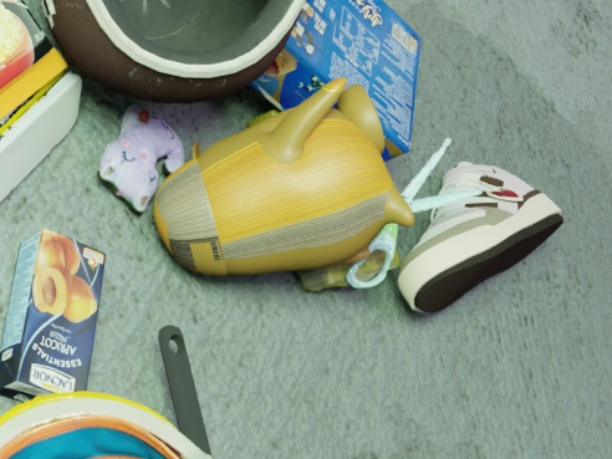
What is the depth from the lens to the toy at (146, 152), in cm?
100.4
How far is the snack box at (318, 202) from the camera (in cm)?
111.8
